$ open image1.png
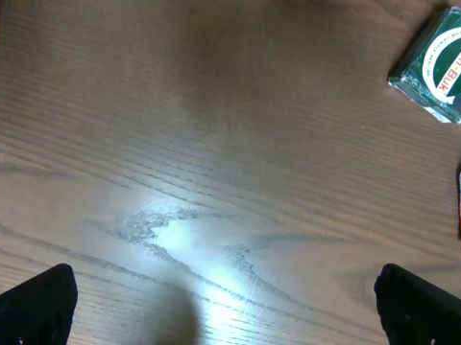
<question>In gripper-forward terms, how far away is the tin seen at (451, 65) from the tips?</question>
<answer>17 cm</answer>
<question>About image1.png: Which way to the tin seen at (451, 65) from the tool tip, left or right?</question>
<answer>Right</answer>
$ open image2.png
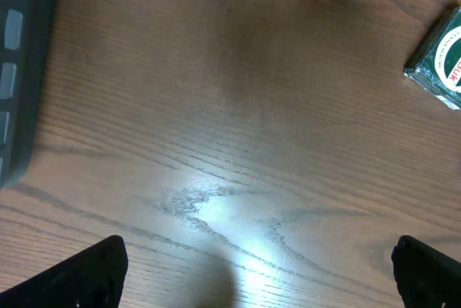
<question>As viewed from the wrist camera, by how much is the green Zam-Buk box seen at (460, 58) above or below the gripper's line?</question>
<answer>Up: 4 cm</answer>
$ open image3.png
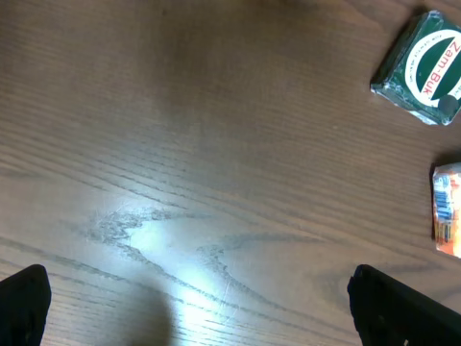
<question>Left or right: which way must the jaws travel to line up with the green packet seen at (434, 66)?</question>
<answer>Right</answer>
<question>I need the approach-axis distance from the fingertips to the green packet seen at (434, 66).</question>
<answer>17 cm</answer>
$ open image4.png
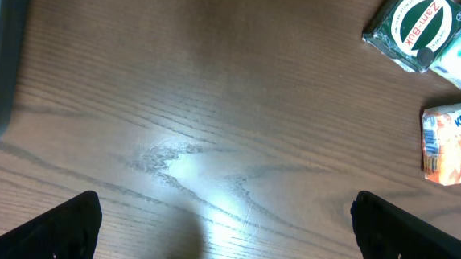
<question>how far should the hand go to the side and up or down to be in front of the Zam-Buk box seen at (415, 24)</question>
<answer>Right: 17 cm / up: 4 cm</answer>
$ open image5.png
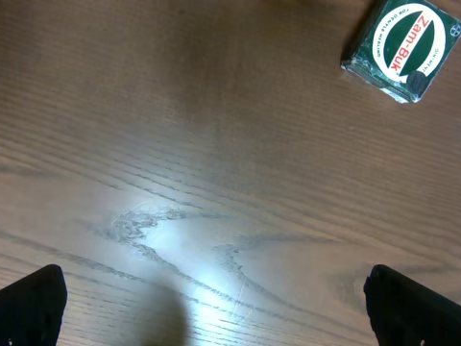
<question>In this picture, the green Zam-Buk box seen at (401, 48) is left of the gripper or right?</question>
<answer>Right</answer>
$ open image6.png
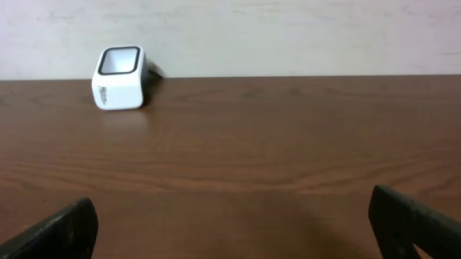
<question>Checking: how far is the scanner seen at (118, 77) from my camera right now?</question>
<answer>46 cm</answer>
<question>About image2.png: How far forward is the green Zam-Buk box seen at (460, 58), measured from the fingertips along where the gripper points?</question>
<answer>17 cm</answer>
